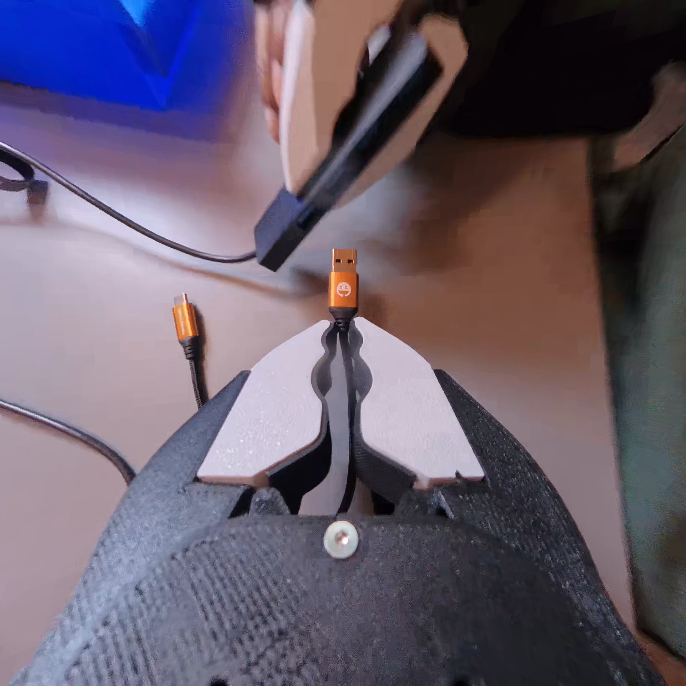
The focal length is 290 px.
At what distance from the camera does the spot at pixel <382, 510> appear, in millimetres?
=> 154 millimetres
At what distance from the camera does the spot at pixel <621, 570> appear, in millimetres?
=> 154 millimetres
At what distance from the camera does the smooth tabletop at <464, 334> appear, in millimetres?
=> 180 millimetres
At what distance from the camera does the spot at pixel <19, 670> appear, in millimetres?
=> 129 millimetres
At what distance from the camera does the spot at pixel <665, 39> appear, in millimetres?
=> 209 millimetres
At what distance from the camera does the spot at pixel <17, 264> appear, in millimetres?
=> 173 millimetres
